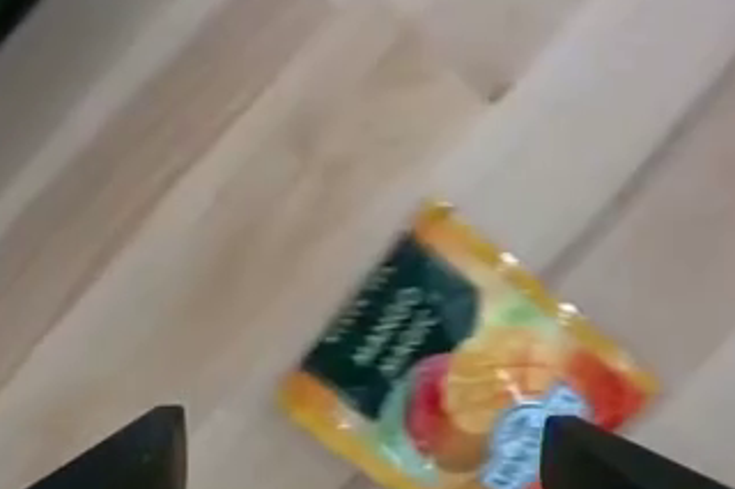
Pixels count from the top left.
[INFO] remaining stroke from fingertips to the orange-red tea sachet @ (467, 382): 77 millimetres
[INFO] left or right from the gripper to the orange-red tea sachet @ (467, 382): Right
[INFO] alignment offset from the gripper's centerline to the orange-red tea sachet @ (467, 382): Right 31 millimetres, down 26 millimetres
